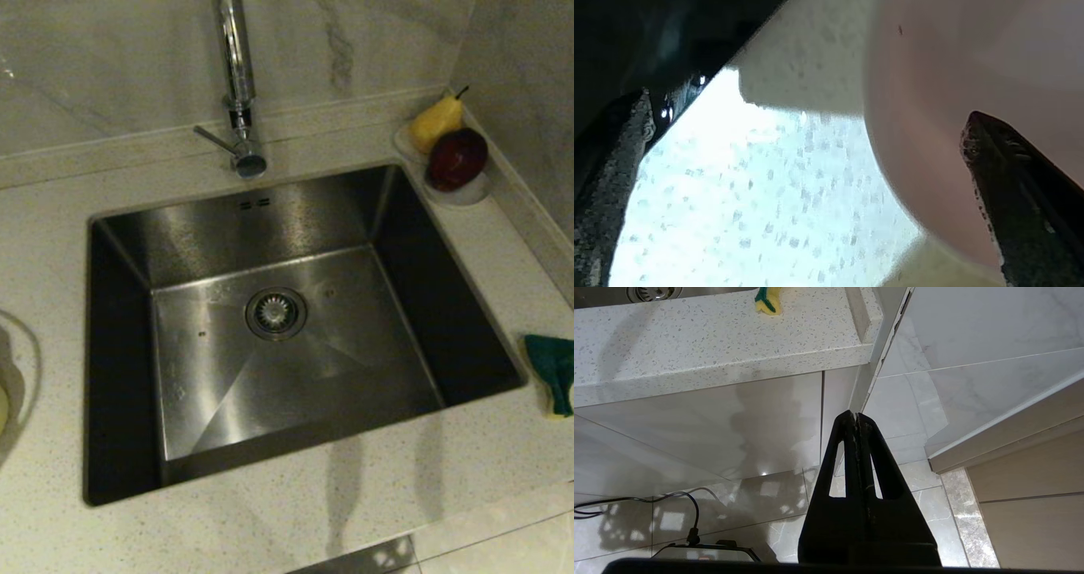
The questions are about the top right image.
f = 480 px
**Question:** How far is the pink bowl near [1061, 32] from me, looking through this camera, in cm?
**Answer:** Approx. 16 cm.

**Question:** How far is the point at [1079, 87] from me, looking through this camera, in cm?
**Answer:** Approx. 16 cm.

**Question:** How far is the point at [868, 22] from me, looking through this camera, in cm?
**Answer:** Approx. 15 cm.

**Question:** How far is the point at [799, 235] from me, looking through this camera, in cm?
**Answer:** Approx. 18 cm.

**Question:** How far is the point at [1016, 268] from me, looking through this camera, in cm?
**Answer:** Approx. 10 cm.

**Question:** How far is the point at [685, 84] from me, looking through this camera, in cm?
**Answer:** Approx. 16 cm.

